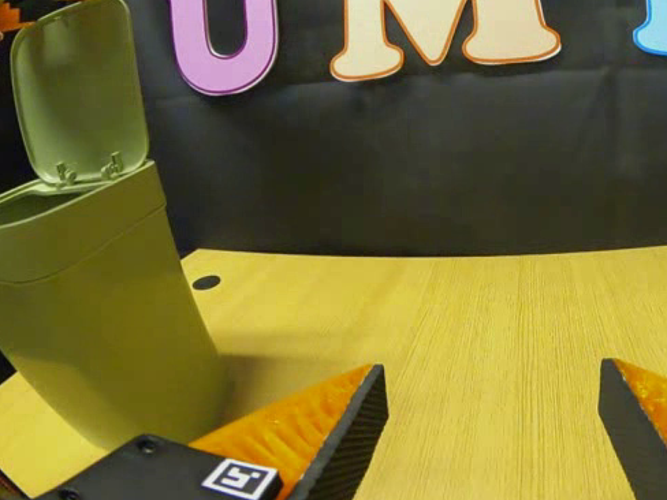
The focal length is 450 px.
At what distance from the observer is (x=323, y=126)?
69.0 cm

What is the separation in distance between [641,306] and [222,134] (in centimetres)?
75.3

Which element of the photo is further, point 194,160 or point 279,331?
point 194,160

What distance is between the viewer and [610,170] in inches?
21.50

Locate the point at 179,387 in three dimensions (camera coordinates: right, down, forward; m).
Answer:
(-0.165, 0.156, 0.400)

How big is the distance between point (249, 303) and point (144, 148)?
0.341 meters

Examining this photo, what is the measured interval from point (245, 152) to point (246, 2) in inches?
11.81

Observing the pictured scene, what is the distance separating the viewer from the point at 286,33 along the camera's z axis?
0.642m

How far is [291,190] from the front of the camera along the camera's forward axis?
766 mm

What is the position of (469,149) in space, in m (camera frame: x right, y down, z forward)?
(0.204, -0.173, 0.620)

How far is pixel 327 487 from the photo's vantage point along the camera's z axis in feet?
0.334

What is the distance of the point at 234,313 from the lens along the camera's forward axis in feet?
2.165

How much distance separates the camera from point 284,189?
77.0 centimetres

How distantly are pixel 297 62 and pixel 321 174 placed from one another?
215 mm

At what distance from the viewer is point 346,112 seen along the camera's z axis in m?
0.665

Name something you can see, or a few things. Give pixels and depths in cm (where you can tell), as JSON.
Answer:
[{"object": "bin", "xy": [77, 313]}, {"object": "desk", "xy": [509, 325], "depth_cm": 50.9}]

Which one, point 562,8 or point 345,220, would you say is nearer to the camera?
point 562,8

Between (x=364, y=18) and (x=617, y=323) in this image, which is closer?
(x=617, y=323)
